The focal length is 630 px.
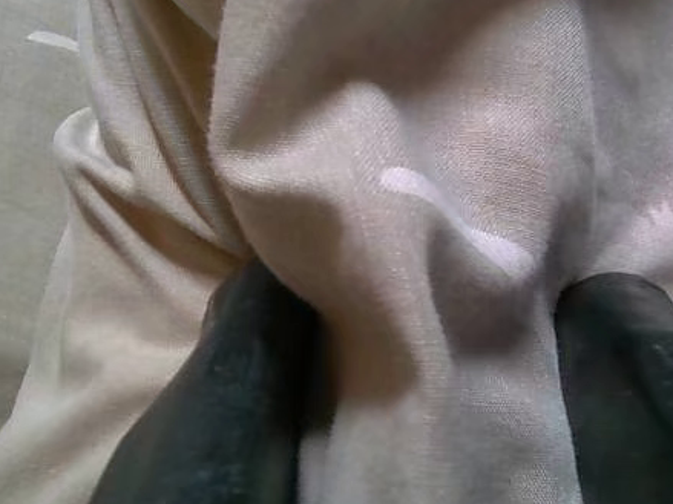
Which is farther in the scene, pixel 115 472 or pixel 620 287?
pixel 620 287

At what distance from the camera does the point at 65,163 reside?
0.373 feet

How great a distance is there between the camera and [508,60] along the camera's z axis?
0.076 metres

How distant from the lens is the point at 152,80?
9.6 centimetres

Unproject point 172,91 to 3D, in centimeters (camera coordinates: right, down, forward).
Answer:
(-2.5, -2.4, 9.6)

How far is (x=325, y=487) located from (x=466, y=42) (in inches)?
2.15

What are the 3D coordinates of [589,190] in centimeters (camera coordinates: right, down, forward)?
(3.6, -0.9, 8.6)

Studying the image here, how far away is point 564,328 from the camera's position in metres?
0.084

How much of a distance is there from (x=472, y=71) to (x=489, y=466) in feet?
0.161

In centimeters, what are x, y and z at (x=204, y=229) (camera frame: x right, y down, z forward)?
(-2.1, -0.4, 9.9)

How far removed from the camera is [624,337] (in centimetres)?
7.3

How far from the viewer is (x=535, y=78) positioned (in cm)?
7.7

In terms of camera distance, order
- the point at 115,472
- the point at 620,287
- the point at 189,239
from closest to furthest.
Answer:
the point at 115,472, the point at 620,287, the point at 189,239

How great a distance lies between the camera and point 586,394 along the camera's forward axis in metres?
0.078

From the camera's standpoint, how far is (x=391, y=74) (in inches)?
2.77

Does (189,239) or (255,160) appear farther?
(189,239)

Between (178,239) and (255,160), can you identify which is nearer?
(255,160)

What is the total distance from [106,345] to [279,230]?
0.059 m

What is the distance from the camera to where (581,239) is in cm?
8.7

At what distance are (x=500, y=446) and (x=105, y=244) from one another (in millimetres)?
77

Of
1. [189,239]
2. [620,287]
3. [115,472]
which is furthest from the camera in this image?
[189,239]

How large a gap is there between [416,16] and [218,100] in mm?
24

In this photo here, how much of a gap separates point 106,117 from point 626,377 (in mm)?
87
